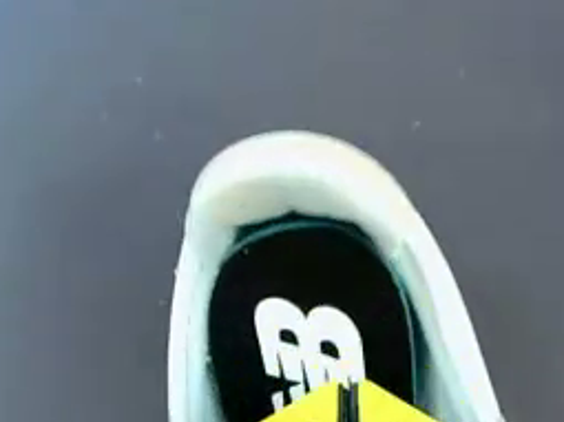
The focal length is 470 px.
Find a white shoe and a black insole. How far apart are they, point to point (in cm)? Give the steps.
White shoe: pixel (273, 175), depth ≈ 10.1 cm
Black insole: pixel (306, 301), depth ≈ 12.0 cm
Gap across the image ≈ 3.2 cm
Depth gap = 12.0 − 10.1 = 1.9 cm
Distance = √(gap across the image² + depth gap²) = √(3.2² + 1.9²) = 3.7 cm
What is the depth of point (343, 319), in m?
0.121
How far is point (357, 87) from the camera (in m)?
0.245
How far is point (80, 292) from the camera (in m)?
0.207
